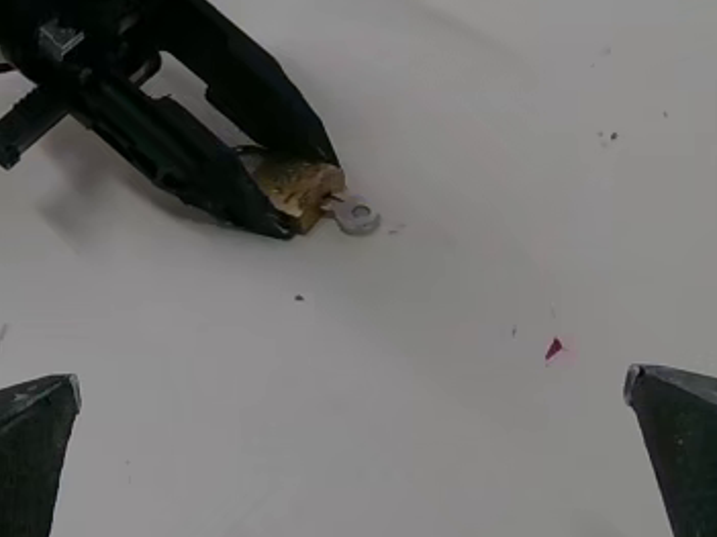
In terms of distance to the camera, which is greater: the spot at pixel (399, 82) or the spot at pixel (266, 293)?
a: the spot at pixel (399, 82)
b: the spot at pixel (266, 293)
=> a
Which one's nearer, the spot at pixel (654, 378) or the spot at pixel (262, 203)?
a: the spot at pixel (262, 203)
b: the spot at pixel (654, 378)
=> b
Camera distance of the padlock @ (299, 186)?
a: 35.1 centimetres
b: 24.2 centimetres
c: 16.6 centimetres
d: 11.4 centimetres
=> b
In this photo, does the spot at pixel (595, 348) lie less than 43 centimetres from the point the shot was taken from?
a: No
b: Yes
=> b
Let me check the distance from the spot at pixel (266, 293) to the key @ (354, 215).
a: 0.7 centimetres
b: 1.6 centimetres
c: 3.5 centimetres
=> c
How distant is the padlock @ (299, 186) from the spot at pixel (440, 135)?
a: 20.6 centimetres
b: 9.9 centimetres
c: 4.7 centimetres
d: 43.0 centimetres
=> c
How far off is the key @ (354, 215) from whoever took this picture?
a: 34.8 centimetres
b: 16.0 centimetres
c: 23.6 centimetres
=> c
